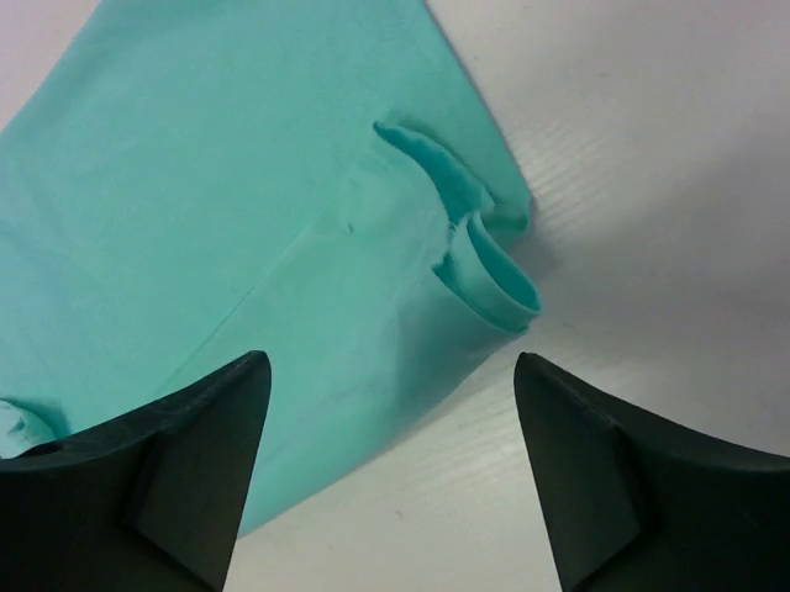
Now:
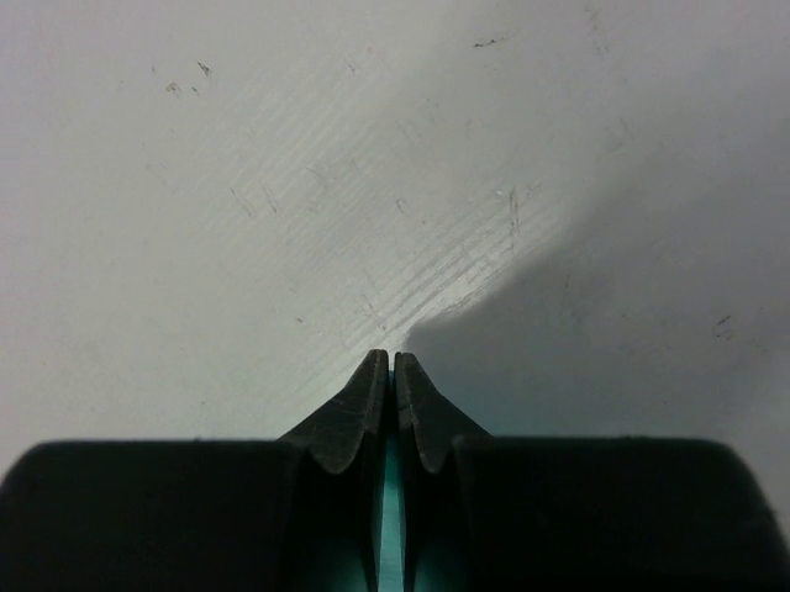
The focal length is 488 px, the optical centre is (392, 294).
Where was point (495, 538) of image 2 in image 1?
on the gripper
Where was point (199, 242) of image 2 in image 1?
out of view
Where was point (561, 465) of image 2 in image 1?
on the gripper
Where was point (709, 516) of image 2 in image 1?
on the gripper
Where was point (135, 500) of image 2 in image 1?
on the gripper
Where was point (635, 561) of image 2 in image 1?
on the gripper
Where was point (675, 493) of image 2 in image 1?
on the gripper
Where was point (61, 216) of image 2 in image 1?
out of view
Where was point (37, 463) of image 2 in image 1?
on the gripper
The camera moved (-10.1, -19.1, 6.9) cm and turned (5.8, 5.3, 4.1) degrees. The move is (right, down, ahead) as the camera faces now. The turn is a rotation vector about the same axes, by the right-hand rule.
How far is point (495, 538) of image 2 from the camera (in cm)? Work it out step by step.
Same point in image 1: it moves with the camera, so can't triangulate
Depth ≈ 2.9 cm
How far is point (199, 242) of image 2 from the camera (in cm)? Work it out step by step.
Same point in image 1: out of view, so can't triangulate
Depth ≈ 18.5 cm
